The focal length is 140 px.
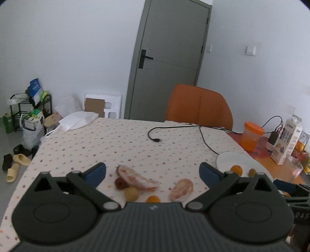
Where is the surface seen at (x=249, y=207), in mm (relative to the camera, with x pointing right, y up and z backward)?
(45, -37, -49)

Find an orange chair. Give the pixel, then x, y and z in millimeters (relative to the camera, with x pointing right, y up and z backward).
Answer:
(199, 106), at (289, 139, -861)

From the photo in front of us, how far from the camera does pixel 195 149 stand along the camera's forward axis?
17.83 inches

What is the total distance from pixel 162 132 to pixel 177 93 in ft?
1.134

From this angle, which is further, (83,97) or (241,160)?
(83,97)

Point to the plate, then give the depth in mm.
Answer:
(230,159), 382 mm

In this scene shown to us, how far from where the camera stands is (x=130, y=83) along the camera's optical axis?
1.623m

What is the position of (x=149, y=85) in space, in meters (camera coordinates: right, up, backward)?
(-0.042, 0.521, -1.691)

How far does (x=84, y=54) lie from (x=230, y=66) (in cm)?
157.9

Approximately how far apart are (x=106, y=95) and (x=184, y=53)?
3.599 ft

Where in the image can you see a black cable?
[174, 127]

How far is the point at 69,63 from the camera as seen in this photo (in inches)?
53.18

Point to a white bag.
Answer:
(77, 121)

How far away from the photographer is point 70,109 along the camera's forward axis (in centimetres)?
137.9

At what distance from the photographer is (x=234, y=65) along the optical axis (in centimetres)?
111.5

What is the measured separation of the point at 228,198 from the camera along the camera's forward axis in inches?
2.32

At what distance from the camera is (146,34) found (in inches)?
55.07

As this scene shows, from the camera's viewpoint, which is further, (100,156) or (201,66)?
(201,66)

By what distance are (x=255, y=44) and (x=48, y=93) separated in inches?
88.94

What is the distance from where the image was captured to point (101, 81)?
5.071 feet

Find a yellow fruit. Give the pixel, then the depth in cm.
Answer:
(131, 193), 23.3 cm

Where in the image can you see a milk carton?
[287, 141]

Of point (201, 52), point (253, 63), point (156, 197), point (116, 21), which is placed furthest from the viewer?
point (201, 52)
